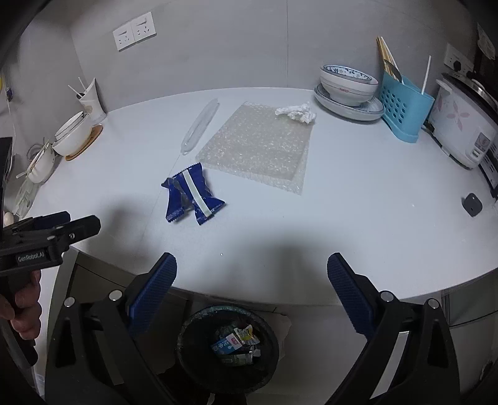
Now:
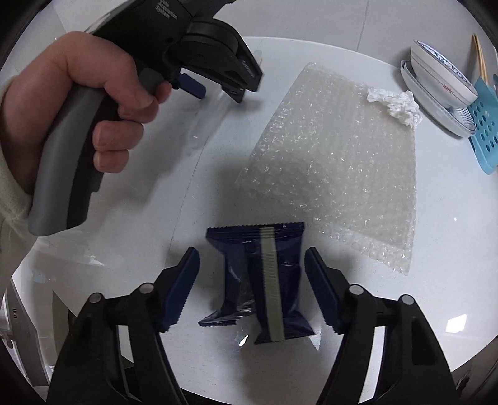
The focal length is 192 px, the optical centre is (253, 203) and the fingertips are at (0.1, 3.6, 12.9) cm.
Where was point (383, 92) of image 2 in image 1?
[290, 107]
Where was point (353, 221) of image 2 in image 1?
[257, 169]
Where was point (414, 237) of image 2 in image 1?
[304, 175]
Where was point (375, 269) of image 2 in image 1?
[273, 191]
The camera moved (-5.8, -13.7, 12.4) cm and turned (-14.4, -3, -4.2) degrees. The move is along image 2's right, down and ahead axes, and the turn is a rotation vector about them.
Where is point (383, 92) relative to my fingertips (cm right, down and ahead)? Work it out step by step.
In image 1: (290, 107)
Lens distortion: too large to triangulate
Estimated depth ≈ 17.3 cm
Right of the camera ≈ 16.7 cm
Down from the camera ≈ -14.2 cm
From the fingertips = (right, down, depth) - fingertips = (16.7, -14.2, 17.3) - (0.1, 3.6, 12.9) = (16.6, -17.8, 4.4) cm
Between the fingers? no
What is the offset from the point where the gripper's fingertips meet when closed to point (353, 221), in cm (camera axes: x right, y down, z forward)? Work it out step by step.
In image 1: (257, 169)
Lens distortion: significant, but it mostly cancels in the depth
With the camera's turn undone = (257, 169) rotated by (14.4, 3, 4.2) degrees = (272, 116)
Disparity in y = 116 - 221 = -105 px
Pixels from centre = 116 - 203 = -87 px
Depth = (focal length × move down - pixels from centre × move ahead) / disparity = (192 × (-13.7) - (-87) × 12.4) / (-105) = (-2630.4 - (-1078.8)) / (-105) = -1551.6 / (-105) = 14.8 cm
Right of the camera ≈ 8.5 cm
Down from the camera ≈ 1.5 cm
From the fingertips = (right, down, depth) - fingertips = (8.5, 1.5, 14.8) - (0.1, 3.6, 12.9) = (8.4, -2.1, 1.9) cm
Between the fingers? no
